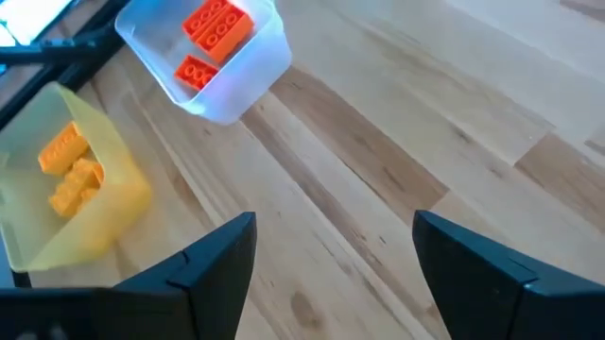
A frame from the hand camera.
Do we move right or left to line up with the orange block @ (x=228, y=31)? left
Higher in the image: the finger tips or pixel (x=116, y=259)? the finger tips
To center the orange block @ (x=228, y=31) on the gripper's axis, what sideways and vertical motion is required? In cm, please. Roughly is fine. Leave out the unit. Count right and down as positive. [-10, -8]
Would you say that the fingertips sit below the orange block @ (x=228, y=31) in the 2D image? yes
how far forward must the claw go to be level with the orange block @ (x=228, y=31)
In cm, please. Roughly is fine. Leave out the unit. 28
